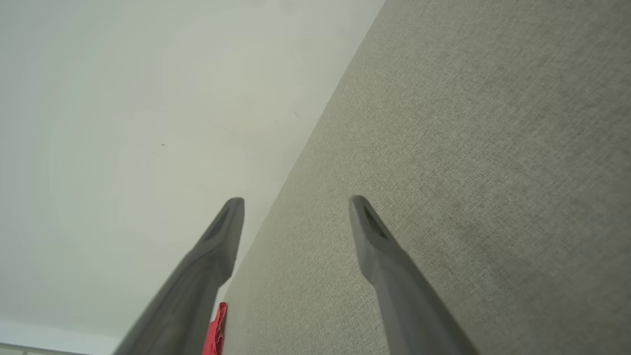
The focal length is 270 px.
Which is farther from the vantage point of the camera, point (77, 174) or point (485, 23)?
point (77, 174)

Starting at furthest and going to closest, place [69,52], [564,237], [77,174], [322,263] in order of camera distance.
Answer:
[77,174] > [69,52] > [322,263] > [564,237]

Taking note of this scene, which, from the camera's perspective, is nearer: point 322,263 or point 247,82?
point 322,263

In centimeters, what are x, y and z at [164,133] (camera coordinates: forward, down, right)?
(60.0, -10.2, -34.9)

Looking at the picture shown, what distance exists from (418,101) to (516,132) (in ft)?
0.271

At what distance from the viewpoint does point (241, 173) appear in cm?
68.3

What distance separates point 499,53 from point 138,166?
72.4 centimetres

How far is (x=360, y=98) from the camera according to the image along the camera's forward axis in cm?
30.5

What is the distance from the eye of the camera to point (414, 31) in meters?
0.248

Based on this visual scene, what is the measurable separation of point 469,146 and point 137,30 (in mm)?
593

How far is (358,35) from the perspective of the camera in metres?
0.547

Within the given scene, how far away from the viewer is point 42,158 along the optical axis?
58.0cm

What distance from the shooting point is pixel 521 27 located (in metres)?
0.153

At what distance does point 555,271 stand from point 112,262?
3.406 ft

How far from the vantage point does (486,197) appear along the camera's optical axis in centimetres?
14.1

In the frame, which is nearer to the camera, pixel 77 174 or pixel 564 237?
pixel 564 237

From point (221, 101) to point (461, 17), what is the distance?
0.497 metres

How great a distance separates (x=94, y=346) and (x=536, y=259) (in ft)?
4.911

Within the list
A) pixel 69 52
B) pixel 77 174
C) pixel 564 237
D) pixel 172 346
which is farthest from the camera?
pixel 77 174

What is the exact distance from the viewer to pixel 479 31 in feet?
0.587

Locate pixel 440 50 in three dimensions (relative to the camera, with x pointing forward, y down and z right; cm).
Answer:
(20.7, -9.6, 9.4)

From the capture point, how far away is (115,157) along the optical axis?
2.002ft

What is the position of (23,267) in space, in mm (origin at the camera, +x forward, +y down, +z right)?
(750, 286, -943)
